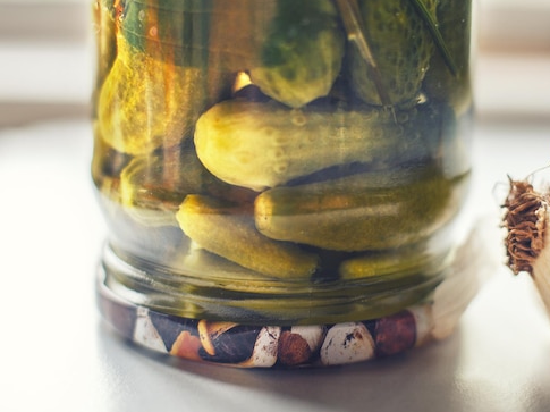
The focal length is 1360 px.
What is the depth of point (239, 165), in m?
0.302
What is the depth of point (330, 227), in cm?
30.9
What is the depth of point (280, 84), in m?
0.297
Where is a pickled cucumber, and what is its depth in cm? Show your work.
Position in the image: (309, 139)
Endpoints: (195, 145), (442, 129)
Apparent size = √((442 − 195)² + (145 − 129)²) = 248 px
Real size ≈ 5.5 cm
Distance = focal length × real size / apparent size = 1360 × 5.5 / 248 = 30.2 cm
